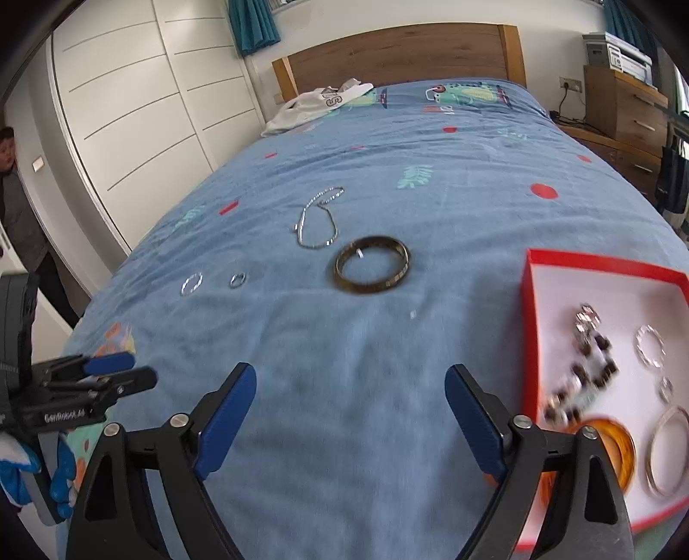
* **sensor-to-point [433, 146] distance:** 18.5 in
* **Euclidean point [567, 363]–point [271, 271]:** 11.5 in
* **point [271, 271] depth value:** 11.2 in
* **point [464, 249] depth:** 9.4 in
